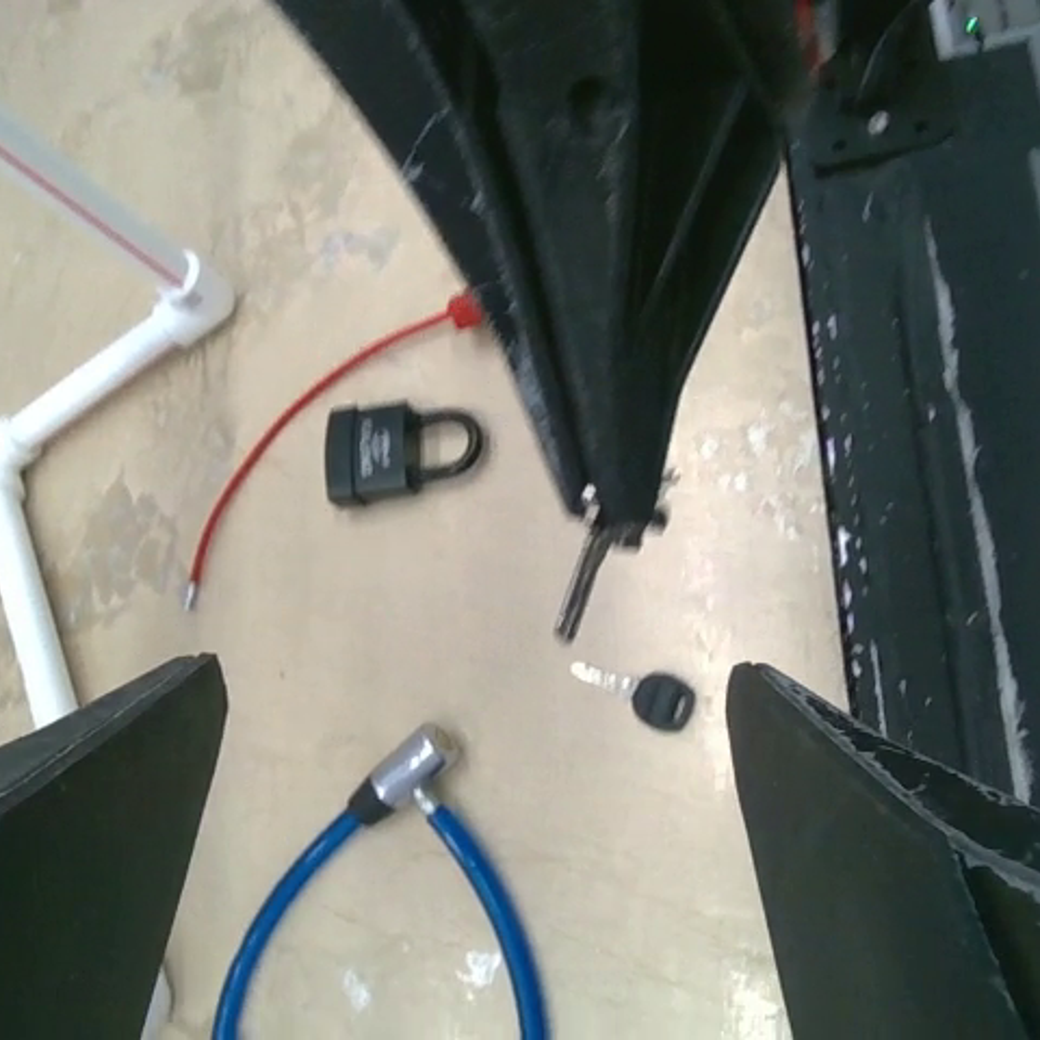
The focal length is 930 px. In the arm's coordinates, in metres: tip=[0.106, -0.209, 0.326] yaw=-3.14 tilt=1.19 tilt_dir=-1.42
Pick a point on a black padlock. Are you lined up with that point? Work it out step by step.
Black padlock: pixel (397, 453)
Where the gripper would land if lowered vertically: (738, 783)
Offset right in the image ≈ -0.169 m
Offset up in the image ≈ 0.176 m
Image right, in the arm's axes = (cos(yaw), sin(yaw)) = (cos(-3.14), sin(-3.14)) = (-1.000, -0.002)
Image up, in the arm's axes = (-sin(yaw), cos(yaw)) = (0.002, -1.000)
Move = offset right × image right + offset up × image up = -0.169 × (-1.000, -0.002) + 0.176 × (0.002, -1.000) = (0.169, -0.176) m
Goal = tip + move = (0.106, -0.209) + (0.169, -0.176) = (0.275, -0.385) m
Length of the move = √(0.169² + (-0.176)²) = 0.244 m
Lined up (within 0.02 m)? 0.244 ≥ 0.02, so no
